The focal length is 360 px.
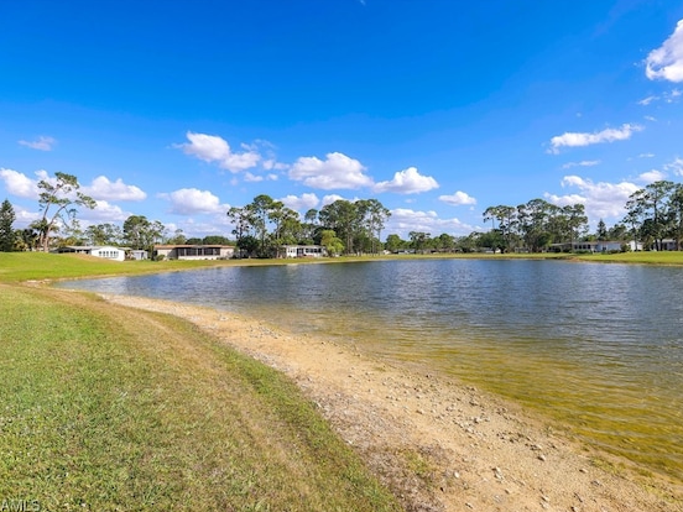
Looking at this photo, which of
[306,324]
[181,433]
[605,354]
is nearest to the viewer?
[181,433]

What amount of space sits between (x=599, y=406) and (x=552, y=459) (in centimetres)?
335

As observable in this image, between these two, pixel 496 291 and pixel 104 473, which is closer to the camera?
pixel 104 473

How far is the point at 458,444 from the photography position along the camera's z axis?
21.1ft

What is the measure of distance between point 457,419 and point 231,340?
30.9 feet

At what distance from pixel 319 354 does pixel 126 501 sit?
885 cm

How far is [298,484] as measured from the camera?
15.1 ft

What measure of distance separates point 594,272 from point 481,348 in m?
45.6

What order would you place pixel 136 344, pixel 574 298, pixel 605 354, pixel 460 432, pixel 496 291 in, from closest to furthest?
1. pixel 460 432
2. pixel 136 344
3. pixel 605 354
4. pixel 574 298
5. pixel 496 291

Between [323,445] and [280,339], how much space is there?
30.2 feet

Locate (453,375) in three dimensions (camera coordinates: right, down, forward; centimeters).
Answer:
(336, 359, 1069)

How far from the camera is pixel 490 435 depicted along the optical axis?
22.5ft

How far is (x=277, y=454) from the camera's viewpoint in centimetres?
521

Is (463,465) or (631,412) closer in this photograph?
(463,465)

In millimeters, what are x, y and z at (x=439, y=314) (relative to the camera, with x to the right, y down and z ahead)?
(5700, 3431, 20647)

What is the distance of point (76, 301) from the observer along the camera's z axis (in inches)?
782

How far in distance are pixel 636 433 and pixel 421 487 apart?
5.23 metres

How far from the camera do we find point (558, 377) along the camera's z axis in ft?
33.6

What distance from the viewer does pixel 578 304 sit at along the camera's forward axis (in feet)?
75.8

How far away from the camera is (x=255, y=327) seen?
1719 cm

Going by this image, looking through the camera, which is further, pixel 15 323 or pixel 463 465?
pixel 15 323

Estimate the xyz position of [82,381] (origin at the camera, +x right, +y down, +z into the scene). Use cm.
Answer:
(-485, 237, 689)

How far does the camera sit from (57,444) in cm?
471
